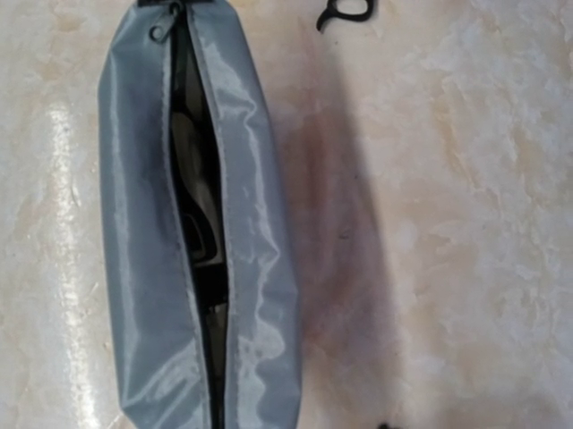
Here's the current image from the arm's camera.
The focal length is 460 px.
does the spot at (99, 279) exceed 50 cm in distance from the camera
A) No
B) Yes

A)

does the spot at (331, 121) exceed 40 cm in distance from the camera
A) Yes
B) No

B)

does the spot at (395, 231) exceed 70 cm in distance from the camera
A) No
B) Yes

A)

